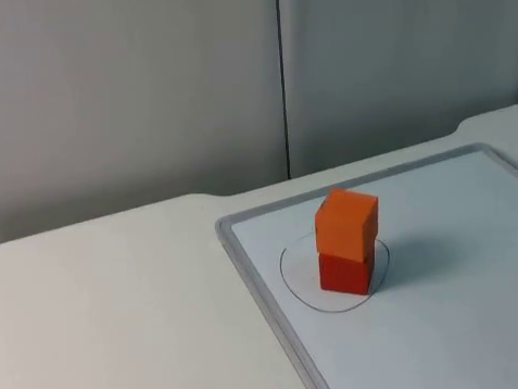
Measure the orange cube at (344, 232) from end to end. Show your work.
Actual span ≈ 6.6 cm
Endpoints: (339, 256), (353, 192)
Apparent span = √((353 - 339)² + (256 - 192)²) = 66 px
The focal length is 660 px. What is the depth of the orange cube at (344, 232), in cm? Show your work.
Depth = focal length × actual span / apparent span = 660 × 6.6 / 66 = 66.0 cm
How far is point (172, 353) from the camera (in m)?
0.65
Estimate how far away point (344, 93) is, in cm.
91.8
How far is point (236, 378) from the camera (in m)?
0.63
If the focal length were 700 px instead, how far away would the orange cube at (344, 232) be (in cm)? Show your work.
Depth = focal length × actual span / apparent span = 700 × 6.6 / 66 = 70.0 cm
